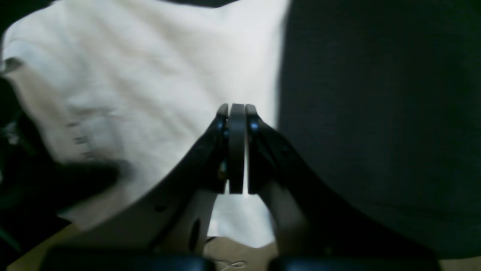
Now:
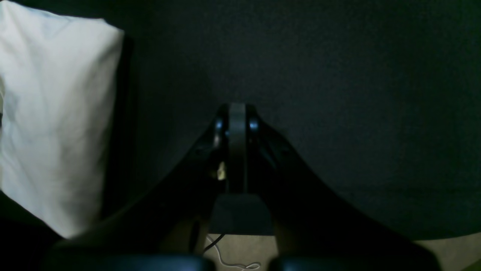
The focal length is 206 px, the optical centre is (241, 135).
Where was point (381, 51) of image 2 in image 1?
[445, 74]
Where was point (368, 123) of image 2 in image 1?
[418, 143]
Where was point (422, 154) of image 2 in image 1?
[464, 181]
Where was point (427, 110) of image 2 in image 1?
[478, 139]
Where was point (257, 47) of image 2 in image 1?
[323, 51]
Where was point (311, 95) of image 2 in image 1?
[367, 107]
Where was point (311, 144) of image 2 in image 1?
[357, 156]
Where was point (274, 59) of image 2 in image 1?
[337, 65]
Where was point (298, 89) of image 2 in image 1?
[355, 99]
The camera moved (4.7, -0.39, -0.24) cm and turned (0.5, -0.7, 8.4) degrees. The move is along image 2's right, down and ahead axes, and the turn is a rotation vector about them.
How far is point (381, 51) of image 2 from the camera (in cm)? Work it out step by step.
Same point in image 1: (445, 74)
Lens distortion: small
With the camera's turn undone = (445, 74) rotated by (-0.5, 0.7, -8.4) degrees = (438, 46)
Parallax in x = 438 - 381 = 57 px
Pixels from centre = 438 - 241 = 197 px
Depth = (focal length * move right - pixels from centre * move ahead) / parallax = (206 * 4.7 - 197 * (-0.24)) / 57 = (968.2 - (-47.28)) / 57 = 1015.48 / 57 = 17.8 cm
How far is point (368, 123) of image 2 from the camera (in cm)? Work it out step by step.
Same point in image 1: (418, 143)
Lens distortion: small
With the camera's turn undone = (418, 143) rotated by (-0.5, 0.7, -8.4) degrees = (422, 118)
Parallax in x = 422 - 368 = 54 px
Pixels from centre = 422 - 241 = 181 px
Depth = (focal length * move right - pixels from centre * move ahead) / parallax = (206 * 4.7 - 181 * (-0.24)) / 54 = (968.2 - (-43.44)) / 54 = 1011.64 / 54 = 18.7 cm
